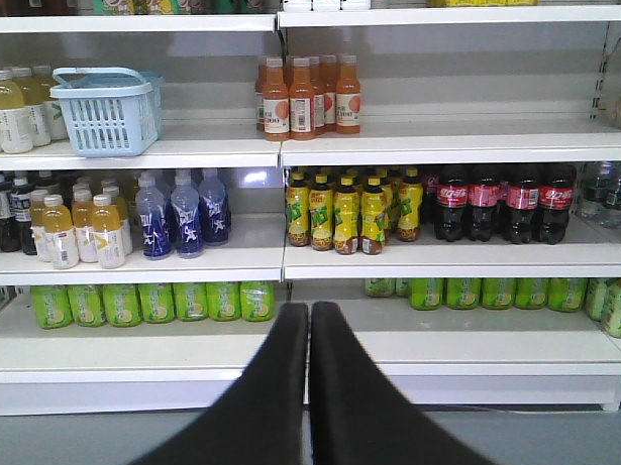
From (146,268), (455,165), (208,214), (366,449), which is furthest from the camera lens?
(208,214)

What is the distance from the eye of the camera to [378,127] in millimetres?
1198

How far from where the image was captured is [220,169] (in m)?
1.464

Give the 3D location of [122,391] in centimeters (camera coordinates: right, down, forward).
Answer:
(-45.0, 38.2, 121.9)

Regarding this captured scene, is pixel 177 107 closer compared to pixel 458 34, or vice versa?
pixel 458 34

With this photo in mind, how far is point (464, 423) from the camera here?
4.379 ft

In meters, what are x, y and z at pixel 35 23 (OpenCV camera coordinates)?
(-0.567, -0.432, 1.020)

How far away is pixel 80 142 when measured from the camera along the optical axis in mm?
1101

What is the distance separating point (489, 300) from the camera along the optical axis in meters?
1.511

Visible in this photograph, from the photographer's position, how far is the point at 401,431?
0.069 meters

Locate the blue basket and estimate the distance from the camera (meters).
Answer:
[105,113], 1.073 meters

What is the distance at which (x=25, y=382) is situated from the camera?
131.3 cm

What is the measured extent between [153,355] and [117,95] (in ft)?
2.016

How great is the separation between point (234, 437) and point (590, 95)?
1.472 metres

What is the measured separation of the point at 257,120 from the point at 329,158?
341 mm

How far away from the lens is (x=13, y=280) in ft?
4.153

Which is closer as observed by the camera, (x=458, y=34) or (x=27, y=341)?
(x=458, y=34)

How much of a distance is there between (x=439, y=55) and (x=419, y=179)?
33.4 centimetres
